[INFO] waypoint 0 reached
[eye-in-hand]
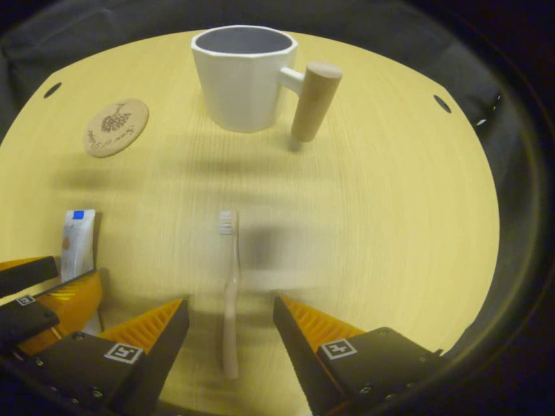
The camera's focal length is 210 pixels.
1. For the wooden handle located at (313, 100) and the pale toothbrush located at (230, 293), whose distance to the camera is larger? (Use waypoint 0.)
the pale toothbrush
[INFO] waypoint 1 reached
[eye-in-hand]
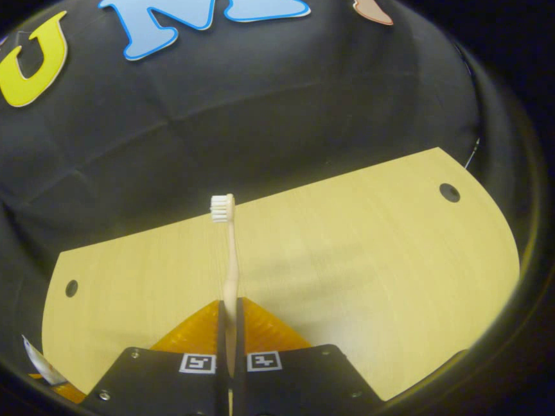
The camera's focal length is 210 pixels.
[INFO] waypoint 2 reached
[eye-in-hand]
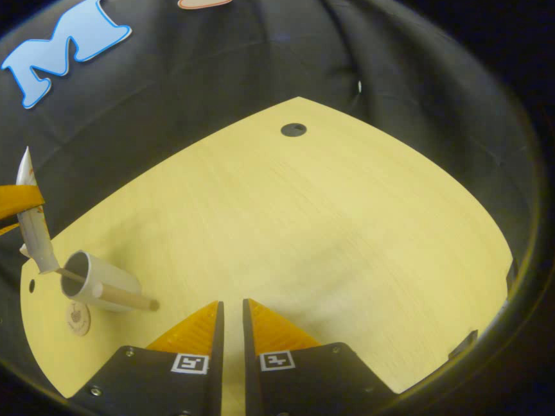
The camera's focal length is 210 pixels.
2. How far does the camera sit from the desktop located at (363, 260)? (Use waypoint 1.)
274mm
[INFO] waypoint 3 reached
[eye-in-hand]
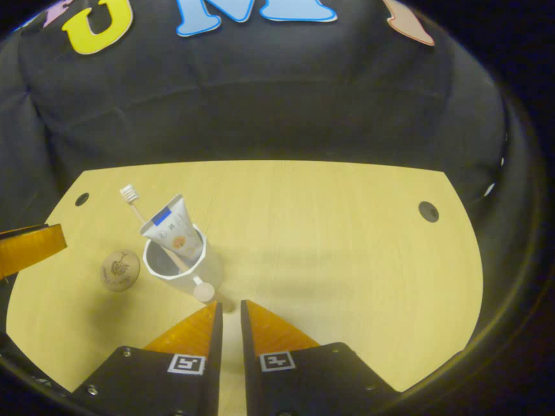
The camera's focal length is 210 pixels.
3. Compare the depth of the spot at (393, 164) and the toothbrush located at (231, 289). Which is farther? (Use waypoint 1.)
the spot at (393, 164)
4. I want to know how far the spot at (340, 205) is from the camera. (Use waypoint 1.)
356mm
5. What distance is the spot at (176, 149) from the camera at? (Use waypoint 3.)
523mm
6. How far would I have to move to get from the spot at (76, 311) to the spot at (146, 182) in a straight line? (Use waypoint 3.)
377mm
